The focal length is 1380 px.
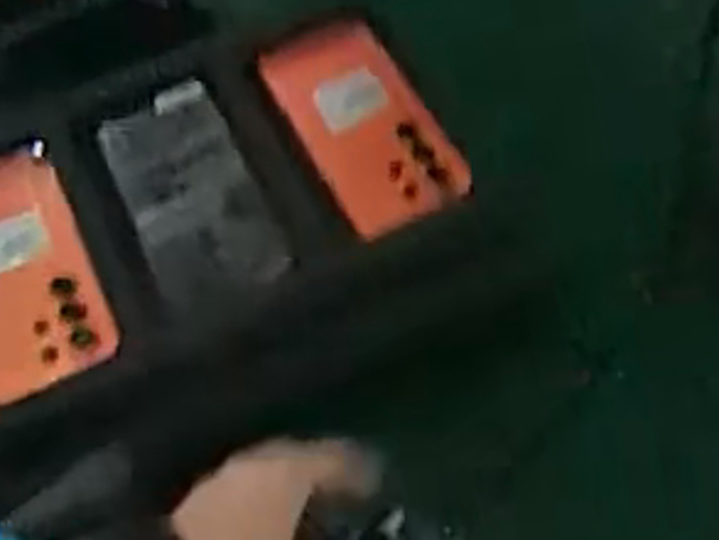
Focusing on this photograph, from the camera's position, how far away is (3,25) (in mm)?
1051

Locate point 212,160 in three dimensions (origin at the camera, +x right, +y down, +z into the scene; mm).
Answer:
(-96, -73, 926)

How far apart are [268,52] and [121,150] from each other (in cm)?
11.7

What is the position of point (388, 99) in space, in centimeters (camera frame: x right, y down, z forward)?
(2.0, -11.5, 92.6)

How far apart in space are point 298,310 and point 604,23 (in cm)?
65.4

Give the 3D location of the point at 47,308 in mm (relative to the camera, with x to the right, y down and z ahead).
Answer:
(-184, 21, 859)

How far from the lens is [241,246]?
0.896m

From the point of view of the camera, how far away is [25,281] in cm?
86.7

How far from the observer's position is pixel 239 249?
895mm

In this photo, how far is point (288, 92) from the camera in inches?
36.39

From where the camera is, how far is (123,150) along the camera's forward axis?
93.0cm

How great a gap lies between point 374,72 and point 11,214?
25.0cm

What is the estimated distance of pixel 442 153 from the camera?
0.909 metres

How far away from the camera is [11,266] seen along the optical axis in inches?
34.34

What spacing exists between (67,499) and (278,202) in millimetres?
290

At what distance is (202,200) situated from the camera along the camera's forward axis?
91.4 cm

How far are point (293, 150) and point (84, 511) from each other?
32.8 cm
